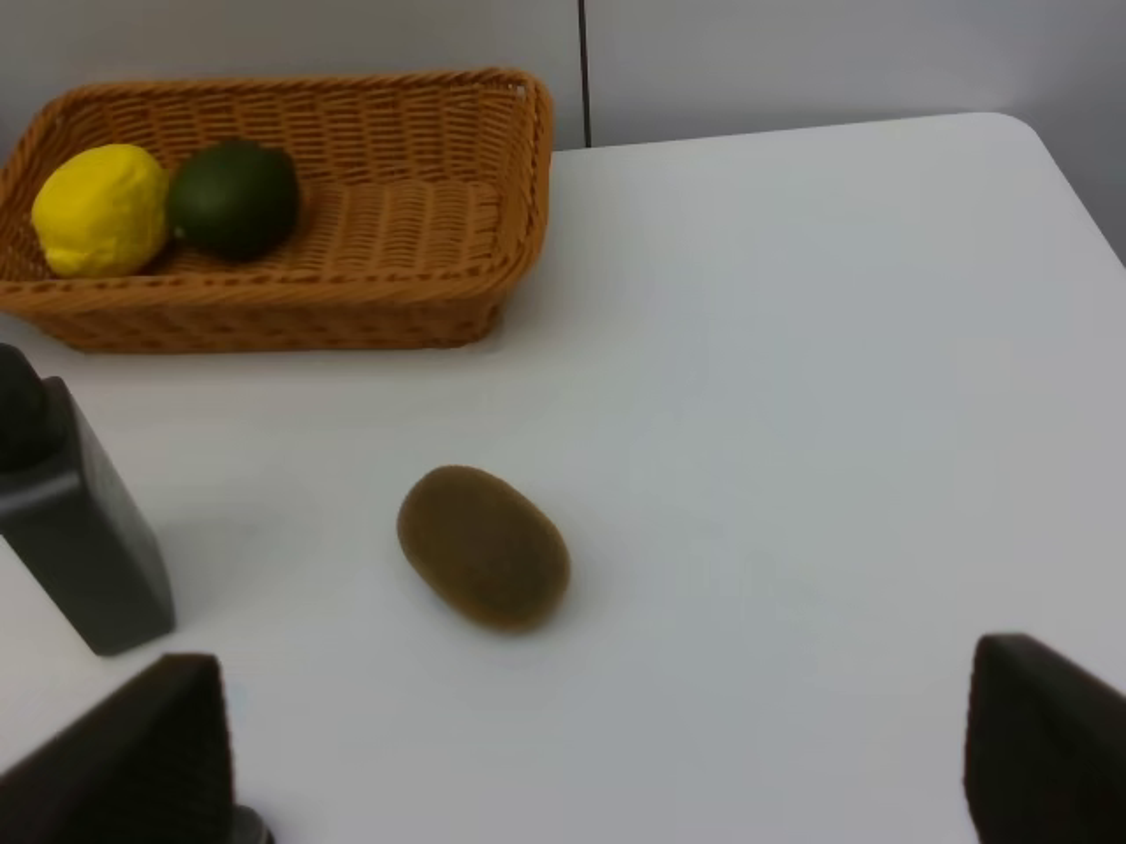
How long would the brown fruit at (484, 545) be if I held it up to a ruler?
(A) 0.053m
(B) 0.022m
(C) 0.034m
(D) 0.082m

D

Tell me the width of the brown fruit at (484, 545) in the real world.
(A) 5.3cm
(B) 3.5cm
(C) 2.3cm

A

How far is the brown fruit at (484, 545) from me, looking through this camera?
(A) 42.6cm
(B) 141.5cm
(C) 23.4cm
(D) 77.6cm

A

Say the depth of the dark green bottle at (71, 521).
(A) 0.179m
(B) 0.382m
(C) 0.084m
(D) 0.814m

B

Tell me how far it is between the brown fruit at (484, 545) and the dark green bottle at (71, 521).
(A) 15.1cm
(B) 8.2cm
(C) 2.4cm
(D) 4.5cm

A

